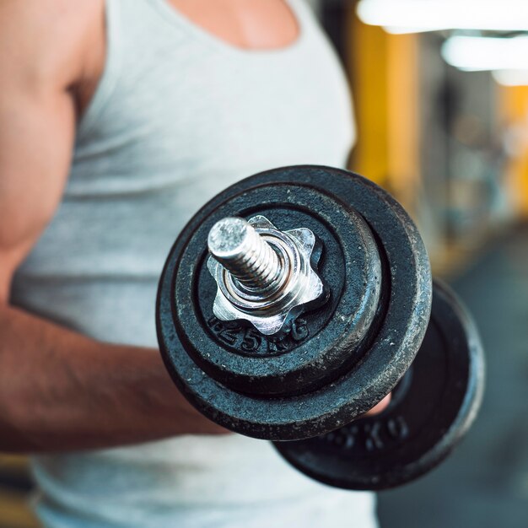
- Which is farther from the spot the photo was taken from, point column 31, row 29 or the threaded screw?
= point column 31, row 29
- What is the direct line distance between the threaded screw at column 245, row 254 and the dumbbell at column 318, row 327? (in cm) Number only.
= 7.8
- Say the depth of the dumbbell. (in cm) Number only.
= 65.7
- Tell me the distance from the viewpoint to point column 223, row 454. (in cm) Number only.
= 92.4
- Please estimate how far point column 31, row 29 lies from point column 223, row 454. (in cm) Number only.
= 41.6
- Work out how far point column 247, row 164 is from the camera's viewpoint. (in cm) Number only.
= 90.9
